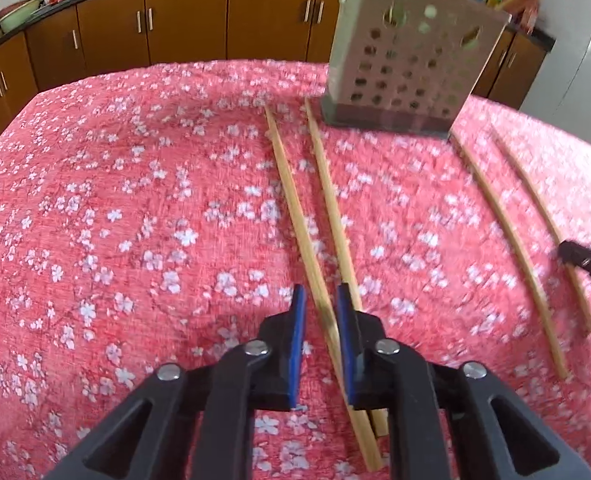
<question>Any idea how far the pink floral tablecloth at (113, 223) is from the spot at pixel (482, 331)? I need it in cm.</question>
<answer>23.5 cm</answer>
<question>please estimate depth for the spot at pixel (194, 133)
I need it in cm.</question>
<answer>21.1 cm</answer>
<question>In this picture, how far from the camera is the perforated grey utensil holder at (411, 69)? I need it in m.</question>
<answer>0.184 m</answer>
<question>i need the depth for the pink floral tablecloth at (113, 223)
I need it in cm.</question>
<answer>15.5 cm</answer>
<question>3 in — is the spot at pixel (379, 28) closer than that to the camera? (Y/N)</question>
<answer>N</answer>
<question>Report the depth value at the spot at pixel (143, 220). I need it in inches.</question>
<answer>6.2 in</answer>
